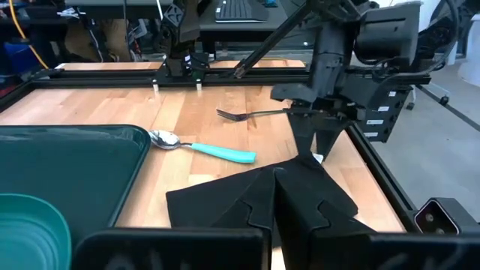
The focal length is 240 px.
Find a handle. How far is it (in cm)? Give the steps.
Position in the image: (241, 157)
Edge pixels: (192, 148), (254, 158)
Span in the image = sqrt((254 - 192)^2 + (158 - 148)^2) = 63 px
Real span ≈ 10.9 cm
Depth = focal length * real span / span in the image = 240 * 10.9 / 63 = 41.5 cm
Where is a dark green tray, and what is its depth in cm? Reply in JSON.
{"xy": [70, 165], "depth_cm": 38.2}
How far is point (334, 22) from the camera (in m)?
0.323
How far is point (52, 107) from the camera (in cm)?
53.6
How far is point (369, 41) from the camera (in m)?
0.305
